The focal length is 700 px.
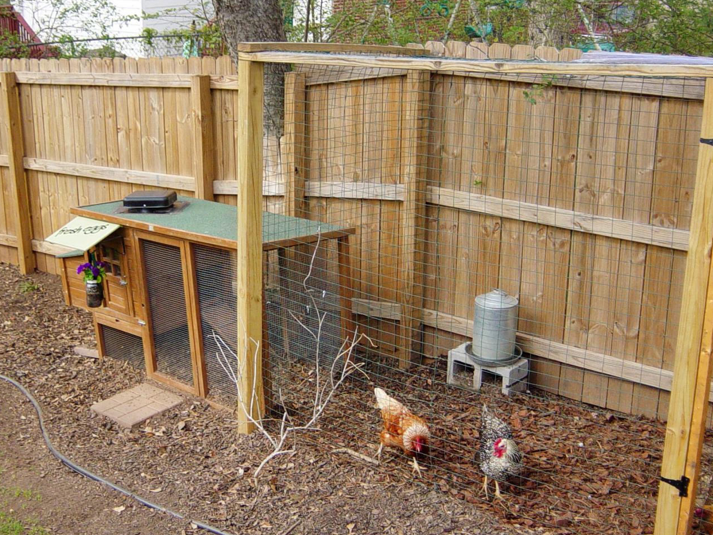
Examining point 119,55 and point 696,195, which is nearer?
point 696,195

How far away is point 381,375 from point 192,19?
996 centimetres

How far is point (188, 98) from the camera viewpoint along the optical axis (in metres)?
5.79

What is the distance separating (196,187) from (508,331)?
2.86 meters

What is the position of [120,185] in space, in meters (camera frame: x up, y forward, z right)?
(0.77, 6.55, -2.21)

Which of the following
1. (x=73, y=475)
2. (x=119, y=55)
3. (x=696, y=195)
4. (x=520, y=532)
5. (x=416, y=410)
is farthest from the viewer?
(x=119, y=55)

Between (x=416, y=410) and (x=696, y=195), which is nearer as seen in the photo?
(x=696, y=195)

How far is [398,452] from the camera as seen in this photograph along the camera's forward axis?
13.0 feet

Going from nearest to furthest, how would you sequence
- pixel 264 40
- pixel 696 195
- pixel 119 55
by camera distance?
pixel 696 195 → pixel 264 40 → pixel 119 55

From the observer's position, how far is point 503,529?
3208mm

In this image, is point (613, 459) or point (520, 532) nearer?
point (520, 532)

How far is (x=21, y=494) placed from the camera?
11.7ft

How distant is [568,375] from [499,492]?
1212 mm

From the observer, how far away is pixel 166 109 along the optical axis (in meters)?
5.97

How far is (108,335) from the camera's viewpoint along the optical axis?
5.27 metres

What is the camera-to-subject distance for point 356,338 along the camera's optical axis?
5.03m

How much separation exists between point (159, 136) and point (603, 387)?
4151 millimetres

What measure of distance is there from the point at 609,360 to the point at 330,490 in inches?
73.8

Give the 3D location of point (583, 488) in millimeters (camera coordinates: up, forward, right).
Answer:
(-1128, 3571, 1161)

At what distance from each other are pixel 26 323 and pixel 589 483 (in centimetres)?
482

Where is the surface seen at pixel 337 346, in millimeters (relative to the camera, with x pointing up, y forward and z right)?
(-546, 4820, -134)

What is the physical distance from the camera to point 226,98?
220 inches

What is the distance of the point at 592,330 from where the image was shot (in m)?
4.28
